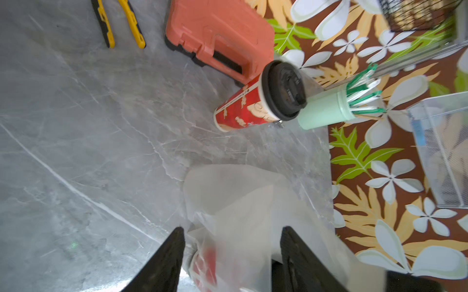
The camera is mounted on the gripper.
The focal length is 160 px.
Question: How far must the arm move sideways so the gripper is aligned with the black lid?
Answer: 3 in to the right

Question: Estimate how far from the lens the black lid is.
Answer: 9 in

